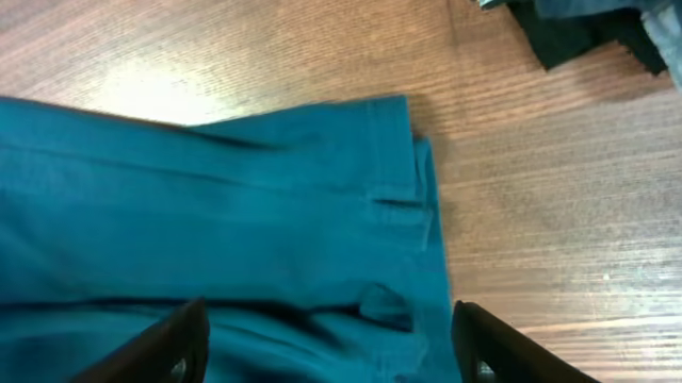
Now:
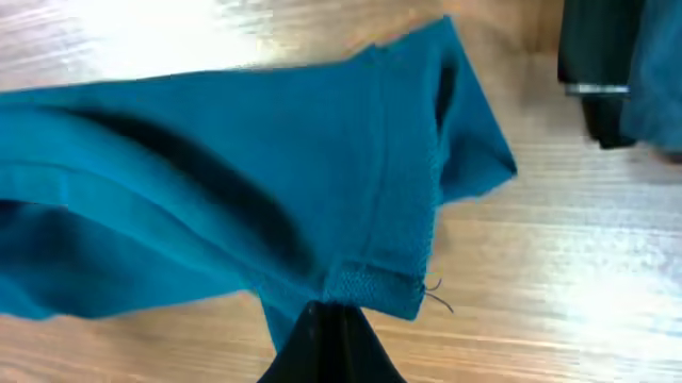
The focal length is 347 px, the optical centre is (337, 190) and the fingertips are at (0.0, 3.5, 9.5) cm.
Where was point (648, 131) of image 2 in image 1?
[563, 4]
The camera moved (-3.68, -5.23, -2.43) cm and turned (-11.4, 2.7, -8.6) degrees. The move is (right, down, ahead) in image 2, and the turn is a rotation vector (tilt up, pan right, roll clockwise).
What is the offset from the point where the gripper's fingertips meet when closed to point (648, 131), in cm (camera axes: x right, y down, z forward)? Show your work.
In image 1: (563, 4)
Lens distortion: small
Without the rotation = (563, 4) rotated by (11.4, -2.7, 8.6) degrees = (600, -47)
Parallax in y = -47 - 131 = -178 px
Pixels from centre = -47 - 190 = -237 px
Depth = (focal length * move down - pixels from centre * move ahead) / parallax = (347 * (-5.23) - (-237) * (-2.43)) / (-178) = (-1814.81 - 575.91) / (-178) = -2390.72 / (-178) = 13.4 cm
Right of the camera ~ 12.2 cm
Down from the camera ~ -2.3 cm
Offset = (right, down, depth) - fingertips = (12.2, -2.3, 13.4) - (0.0, 3.5, 9.5) = (12.2, -5.8, 3.9) cm
Between the fingers? no
